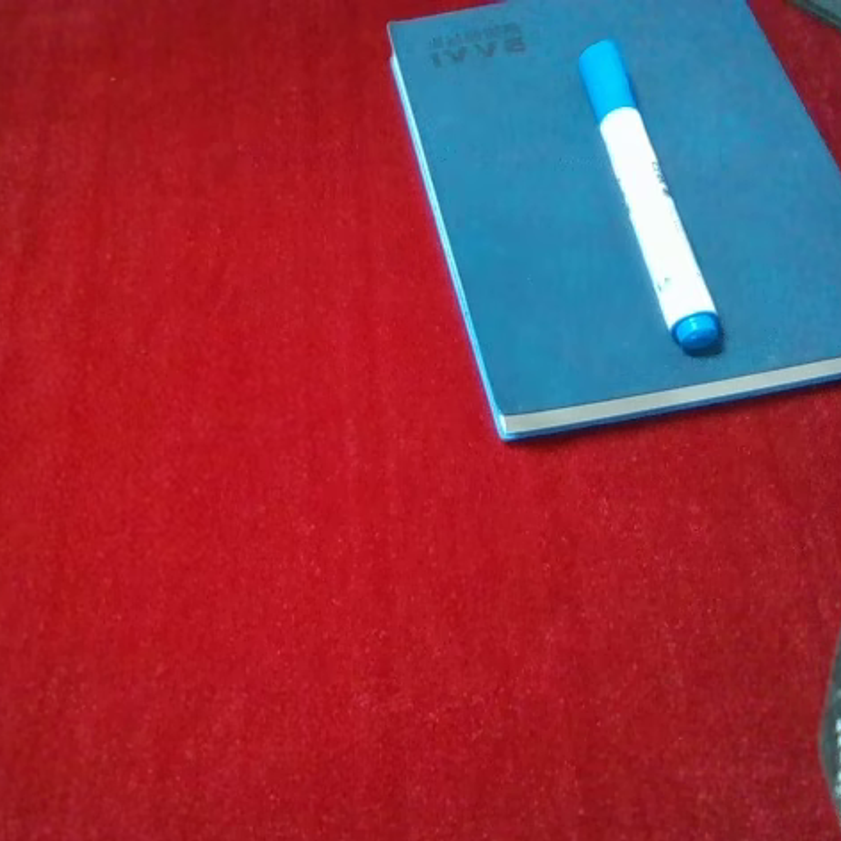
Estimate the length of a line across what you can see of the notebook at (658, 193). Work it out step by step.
Real span ~ 15.4 cm
Opposite edges: (439, 235), (833, 160)
Span in pixels = sqrt((833 - 439)**2 + (235 - 160)**2) = 401 px
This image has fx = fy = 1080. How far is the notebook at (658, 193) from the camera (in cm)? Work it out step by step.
Distance from the camera = focal length * real span / span in pixels = 1080 * 15.4 / 401 = 41.5 cm
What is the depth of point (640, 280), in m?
0.398
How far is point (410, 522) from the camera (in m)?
0.373
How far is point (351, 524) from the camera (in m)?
0.374
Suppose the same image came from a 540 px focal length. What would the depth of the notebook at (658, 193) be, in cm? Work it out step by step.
Distance from the camera = focal length * real span / span in pixels = 540 * 15.4 / 401 = 20.7 cm
